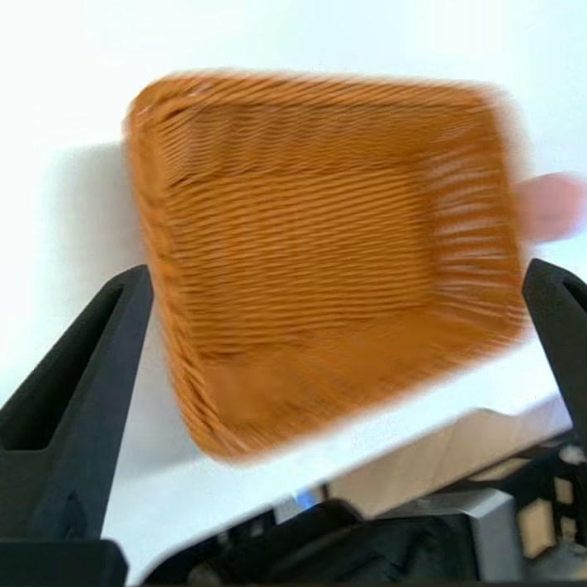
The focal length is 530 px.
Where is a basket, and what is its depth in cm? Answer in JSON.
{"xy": [324, 248], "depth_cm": 41.2}
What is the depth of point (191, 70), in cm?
36.3
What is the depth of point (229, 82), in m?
0.285
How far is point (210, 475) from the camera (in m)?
0.362
